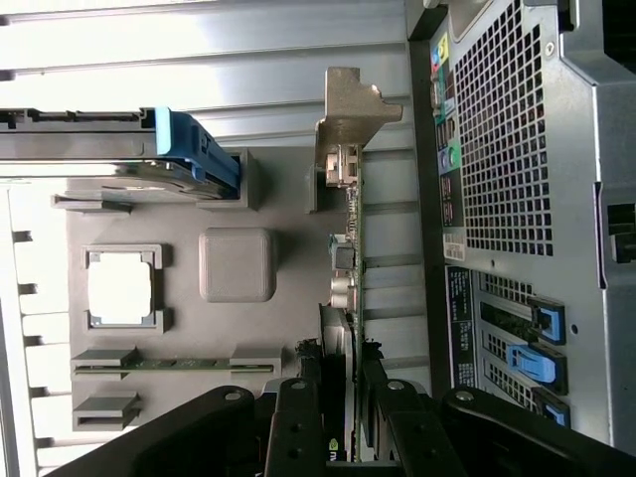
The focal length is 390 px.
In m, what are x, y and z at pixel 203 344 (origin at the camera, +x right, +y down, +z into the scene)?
(-0.085, 0.075, 0.291)

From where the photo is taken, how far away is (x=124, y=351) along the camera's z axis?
281 millimetres

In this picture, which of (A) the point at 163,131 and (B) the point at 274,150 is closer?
(A) the point at 163,131

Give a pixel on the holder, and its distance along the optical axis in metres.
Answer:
[299,299], 0.292 metres

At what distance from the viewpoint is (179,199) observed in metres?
0.254

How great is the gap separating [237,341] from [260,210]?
3.91 inches

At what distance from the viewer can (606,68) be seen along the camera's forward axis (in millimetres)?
133

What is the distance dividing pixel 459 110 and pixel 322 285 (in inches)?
5.89

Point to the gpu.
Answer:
(345,260)

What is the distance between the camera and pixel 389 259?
0.973 feet

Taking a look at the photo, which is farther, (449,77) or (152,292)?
(152,292)

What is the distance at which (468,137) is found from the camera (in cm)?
22.5

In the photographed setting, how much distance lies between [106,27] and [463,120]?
0.267 m

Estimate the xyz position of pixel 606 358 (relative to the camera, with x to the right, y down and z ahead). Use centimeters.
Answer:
(9.8, 3.9, 13.0)

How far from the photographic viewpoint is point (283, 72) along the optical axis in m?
0.291

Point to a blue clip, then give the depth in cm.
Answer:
[200, 151], 15.5 cm

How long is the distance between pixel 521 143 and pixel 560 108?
1.17 inches

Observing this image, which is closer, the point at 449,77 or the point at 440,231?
the point at 449,77

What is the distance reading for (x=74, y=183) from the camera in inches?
6.47

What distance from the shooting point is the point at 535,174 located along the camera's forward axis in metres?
0.164
